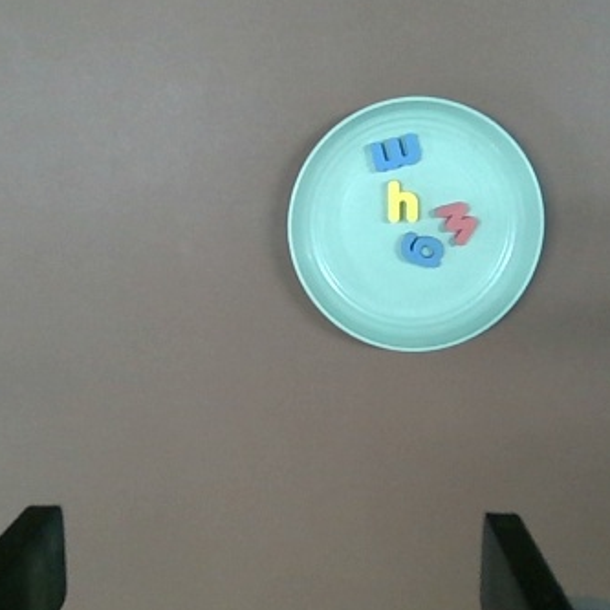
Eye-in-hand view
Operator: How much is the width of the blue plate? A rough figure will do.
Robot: 199 mm
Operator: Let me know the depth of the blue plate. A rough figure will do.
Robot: 583 mm
